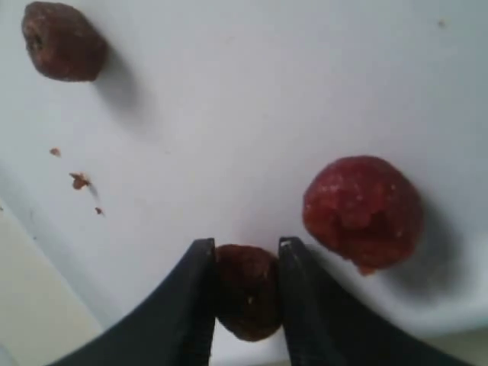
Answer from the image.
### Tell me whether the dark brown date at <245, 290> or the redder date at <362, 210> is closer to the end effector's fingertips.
The dark brown date

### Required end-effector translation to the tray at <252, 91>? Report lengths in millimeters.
Right by 1 mm, then up by 53 mm, then forward by 11 mm

